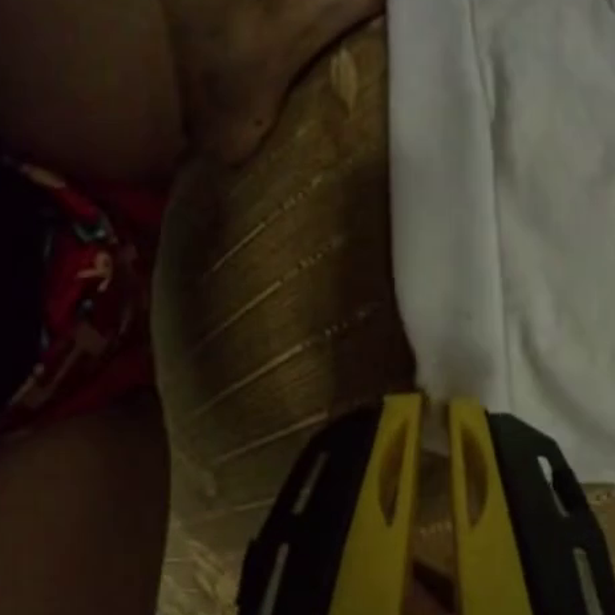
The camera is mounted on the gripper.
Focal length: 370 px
1. Let me know the depth of the point at (x=557, y=98).
a) 2.1 inches
b) 3.4 inches
c) 5.4 inches
c
2. The point at (x=607, y=268) or the point at (x=500, y=185): which one is farther away from the camera?
a) the point at (x=607, y=268)
b) the point at (x=500, y=185)
b
3. What's the distance to the point at (x=384, y=247) from the camera position?
a) 13.9 inches
b) 7.9 inches
c) 4.4 inches
b
4. From the point at (x=497, y=118), how far is the point at (x=578, y=112)?
a) 1.5 inches
b) 0.7 inches
c) 1.0 inches
a
5. What depth would a depth sensor at the camera report for the point at (x=497, y=118)?
a) 2.3 inches
b) 3.7 inches
c) 6.0 inches
d) 9.5 inches
c
